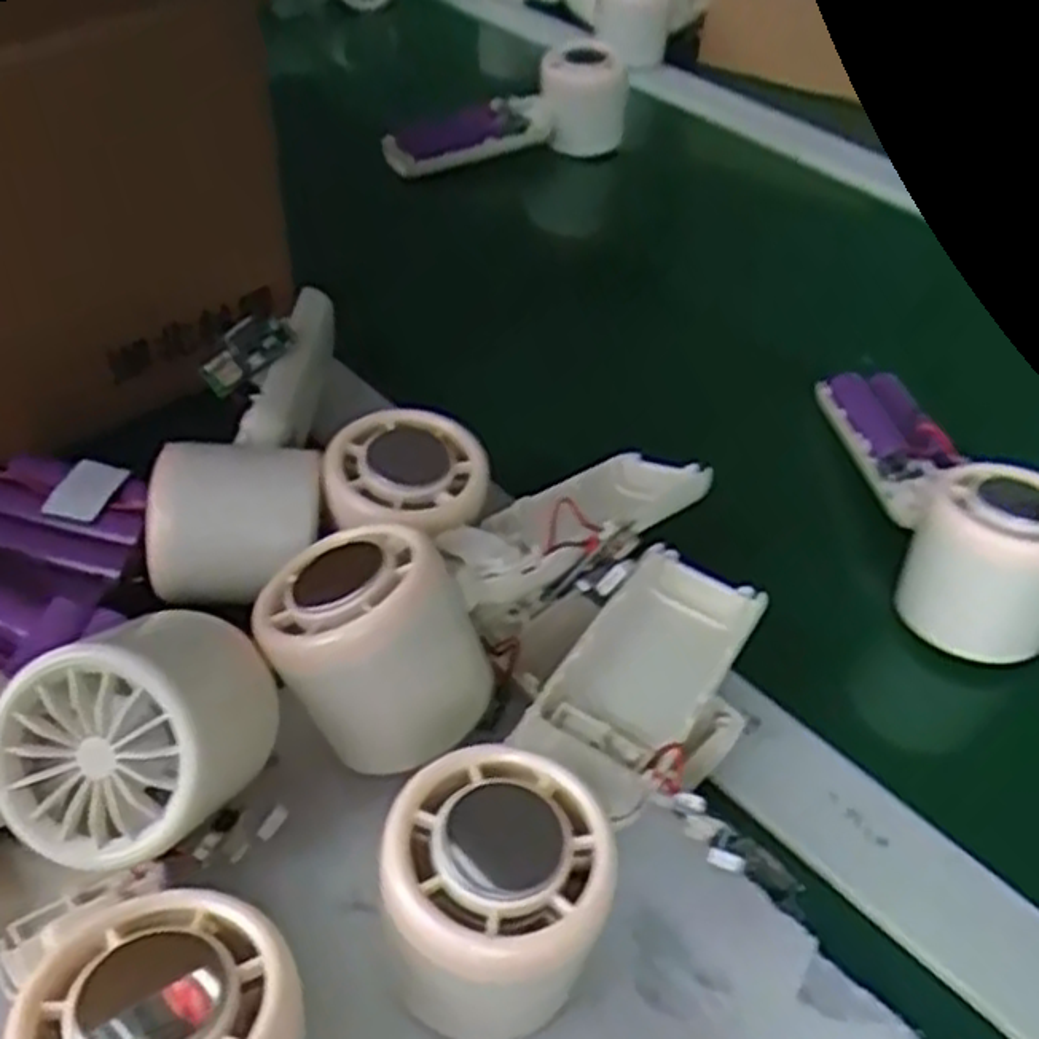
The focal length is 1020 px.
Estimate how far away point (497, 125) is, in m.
0.647
